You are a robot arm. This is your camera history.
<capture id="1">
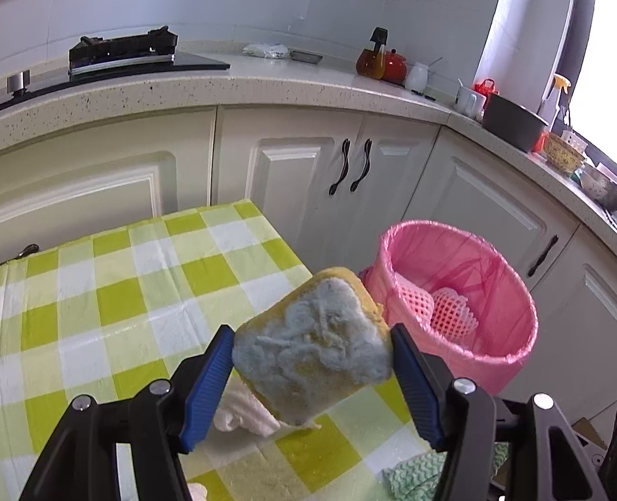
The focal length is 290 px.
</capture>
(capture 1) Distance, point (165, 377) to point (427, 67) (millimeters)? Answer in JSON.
{"answer_mm": 1074}
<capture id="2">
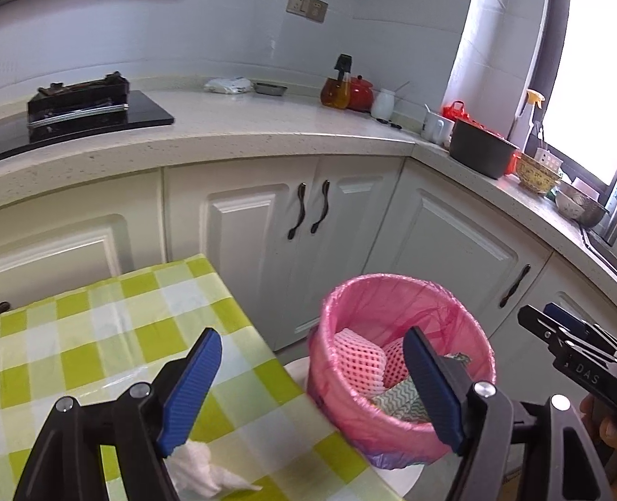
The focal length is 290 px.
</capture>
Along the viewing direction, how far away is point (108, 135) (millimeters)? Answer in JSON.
{"answer_mm": 296}
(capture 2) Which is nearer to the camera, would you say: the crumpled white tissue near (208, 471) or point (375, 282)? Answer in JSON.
{"answer": "crumpled white tissue near (208, 471)"}
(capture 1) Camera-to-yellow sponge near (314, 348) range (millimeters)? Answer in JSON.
{"answer_mm": 105}
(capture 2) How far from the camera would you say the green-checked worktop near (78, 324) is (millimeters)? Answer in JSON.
{"answer_mm": 287}
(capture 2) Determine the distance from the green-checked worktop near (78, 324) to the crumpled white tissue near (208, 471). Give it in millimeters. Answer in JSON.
{"answer_mm": 261}
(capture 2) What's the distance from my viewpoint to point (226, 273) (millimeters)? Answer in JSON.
{"answer_mm": 566}
